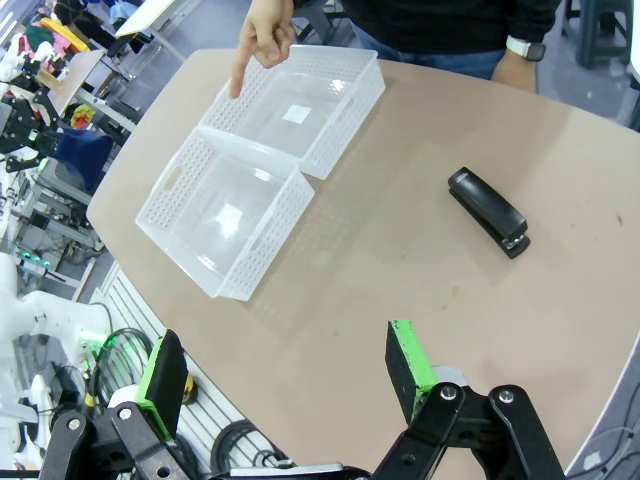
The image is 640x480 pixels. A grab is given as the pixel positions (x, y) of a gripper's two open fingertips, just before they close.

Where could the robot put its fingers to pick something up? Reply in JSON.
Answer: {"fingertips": [[465, 234], [512, 190]]}

